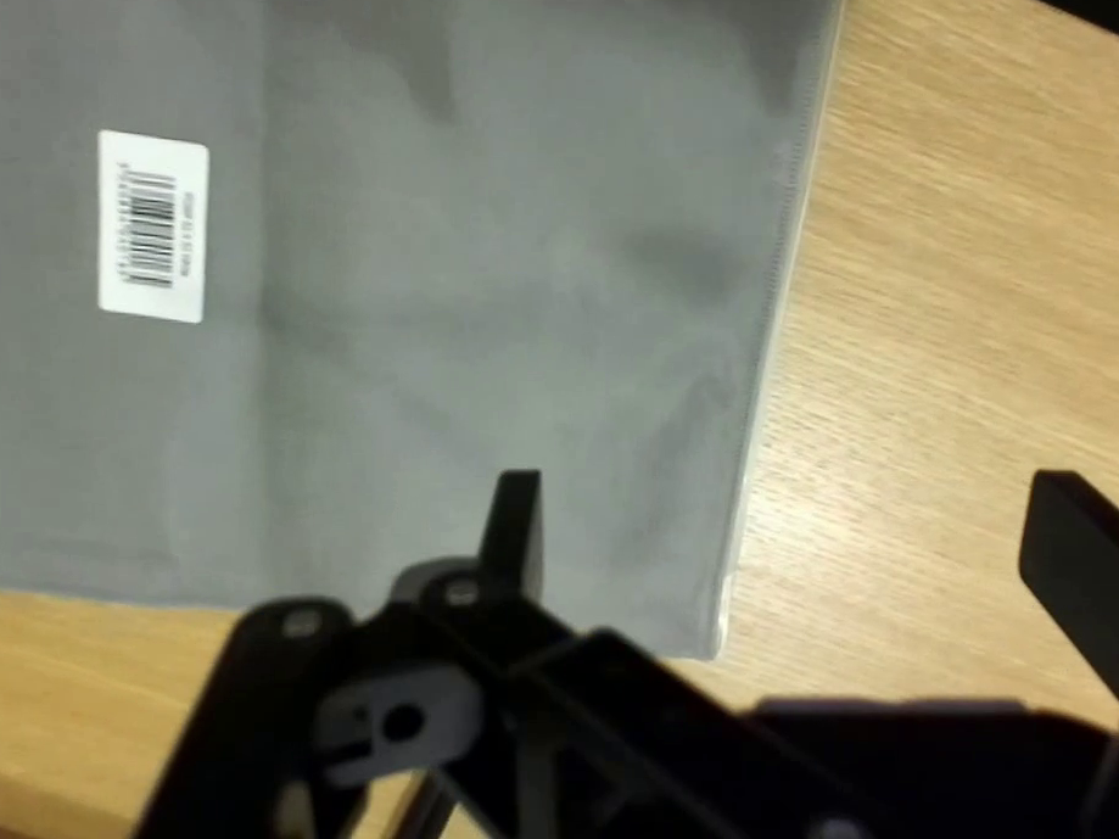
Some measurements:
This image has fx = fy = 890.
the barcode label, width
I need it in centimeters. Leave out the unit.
3.3
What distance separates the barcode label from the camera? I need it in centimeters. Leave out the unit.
27.5
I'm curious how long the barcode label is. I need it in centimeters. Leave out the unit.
5.6
